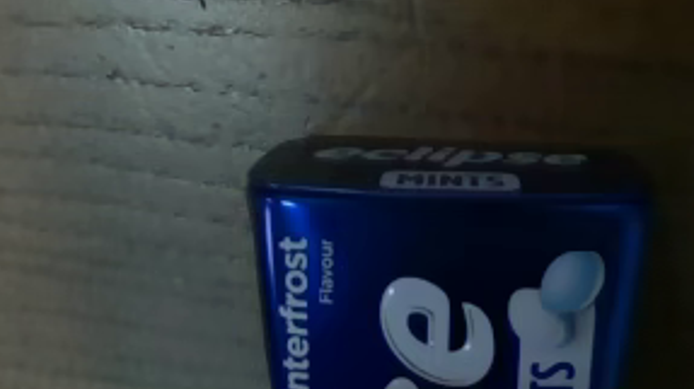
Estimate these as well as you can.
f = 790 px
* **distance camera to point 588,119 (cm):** 9.1
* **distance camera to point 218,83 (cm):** 9.7
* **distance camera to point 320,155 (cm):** 8.4
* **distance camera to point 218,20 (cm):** 9.5
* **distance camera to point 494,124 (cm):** 9.3
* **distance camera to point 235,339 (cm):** 10.5
